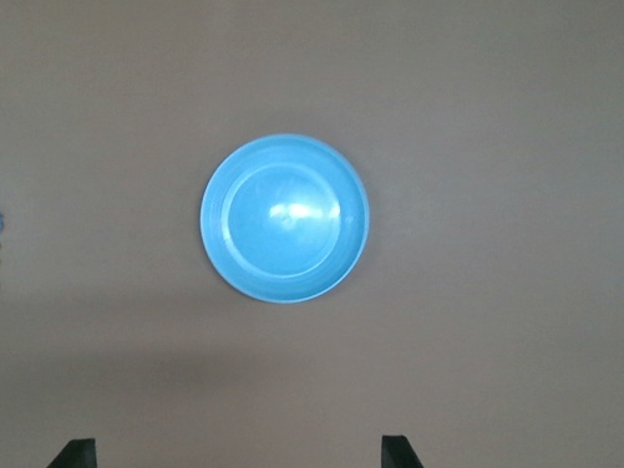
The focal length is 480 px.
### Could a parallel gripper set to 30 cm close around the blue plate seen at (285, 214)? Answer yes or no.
yes

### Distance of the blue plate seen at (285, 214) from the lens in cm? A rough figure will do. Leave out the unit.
59

